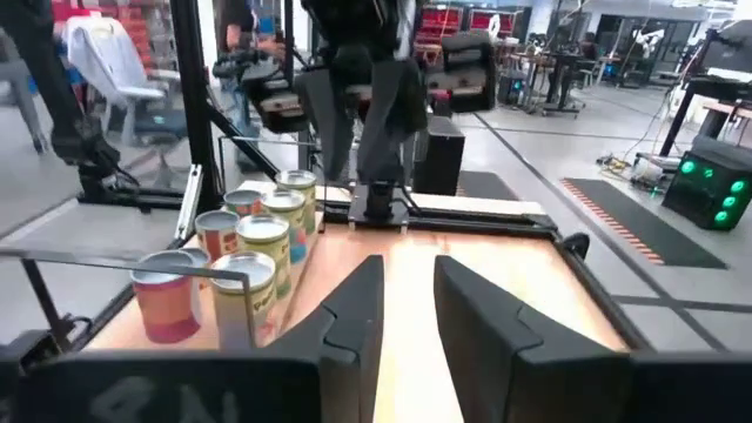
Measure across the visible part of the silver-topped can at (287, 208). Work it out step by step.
Physical size ≈ 9.0 cm
Opposite edges: (277, 189), (305, 243)
Size in the image = √((305 - 277)² + (243 - 189)²) = 61 px
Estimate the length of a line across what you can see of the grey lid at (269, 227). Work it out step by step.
Physical size ≈ 6.3 cm
Opposite edges: (236, 227), (288, 227)
Size in the image = 288 - 236 = 52 px
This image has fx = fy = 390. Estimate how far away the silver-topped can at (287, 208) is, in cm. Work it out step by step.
Distance = focal length · physical size / size in the image = 390 · 9.0 / 61 = 57.5 cm
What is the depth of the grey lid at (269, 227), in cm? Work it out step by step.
Distance = focal length · physical size / size in the image = 390 · 6.3 / 52 = 47.2 cm
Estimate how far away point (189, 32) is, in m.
0.653
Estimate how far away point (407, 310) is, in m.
0.575
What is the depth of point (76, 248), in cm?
201.8
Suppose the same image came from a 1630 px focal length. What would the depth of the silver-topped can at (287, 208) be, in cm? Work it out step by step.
Distance = focal length · physical size / size in the image = 1630 · 9.0 / 61 = 240.5 cm
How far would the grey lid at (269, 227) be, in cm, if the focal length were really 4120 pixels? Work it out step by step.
Distance = focal length · physical size / size in the image = 4120 · 6.3 / 52 = 499.2 cm
